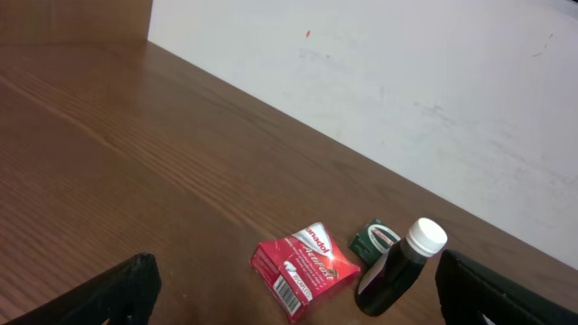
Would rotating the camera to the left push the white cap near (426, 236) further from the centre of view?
yes
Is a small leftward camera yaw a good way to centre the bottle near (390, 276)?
no
